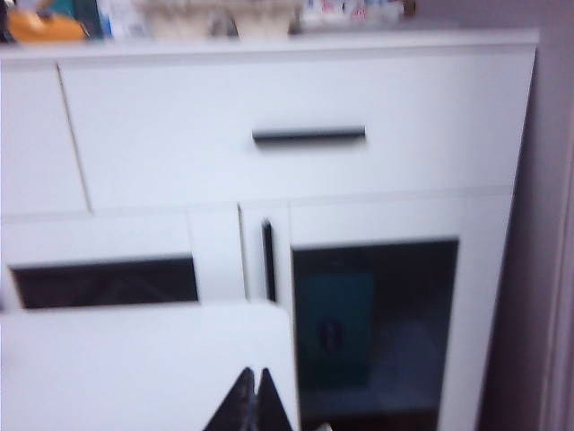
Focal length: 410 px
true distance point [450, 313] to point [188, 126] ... 503 millimeters
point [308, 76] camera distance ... 521 millimeters
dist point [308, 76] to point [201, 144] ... 165 millimeters
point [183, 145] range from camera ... 538 millimeters
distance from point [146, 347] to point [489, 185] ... 509 millimeters
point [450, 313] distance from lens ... 673 millimeters
